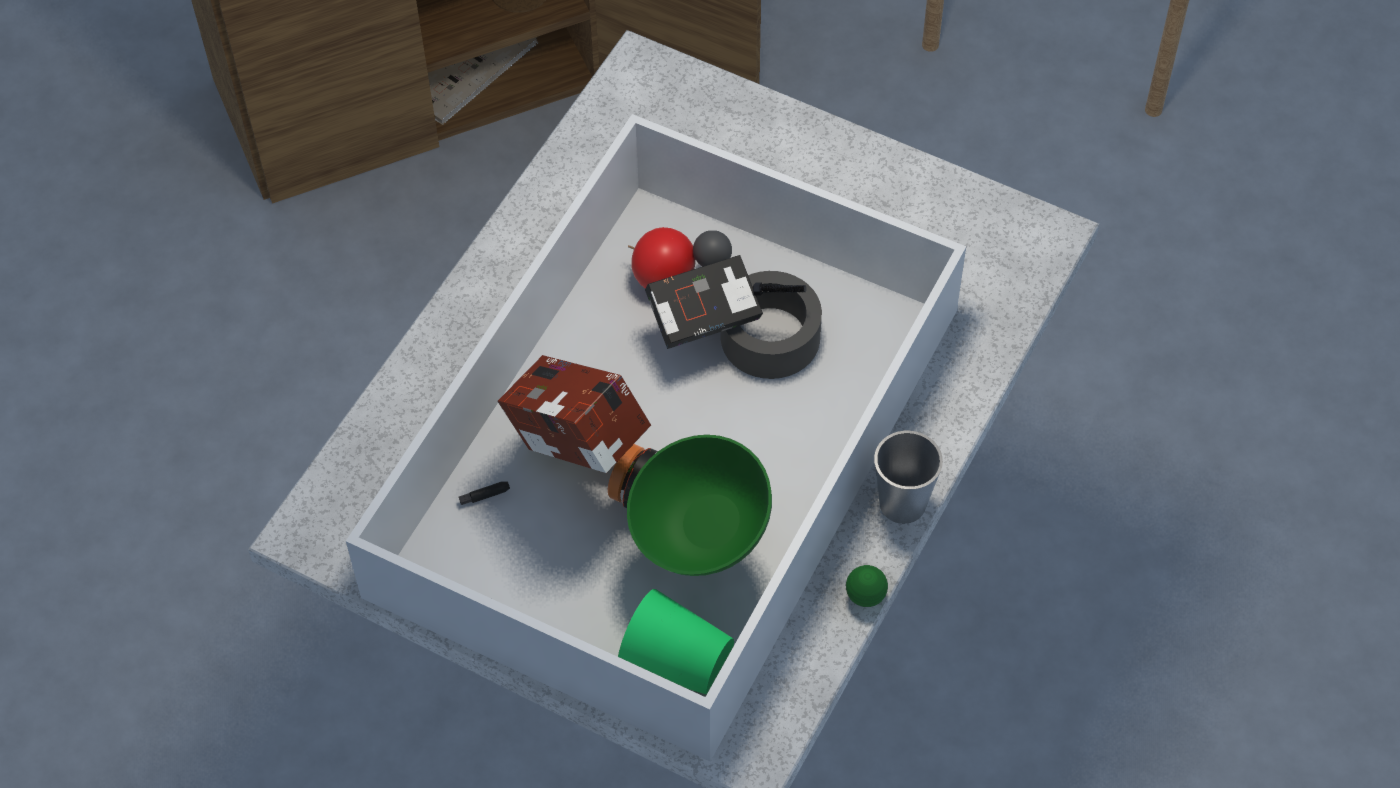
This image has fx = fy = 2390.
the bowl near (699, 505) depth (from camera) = 241 centimeters
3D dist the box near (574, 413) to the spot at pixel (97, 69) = 189 centimeters
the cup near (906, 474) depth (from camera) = 249 centimeters
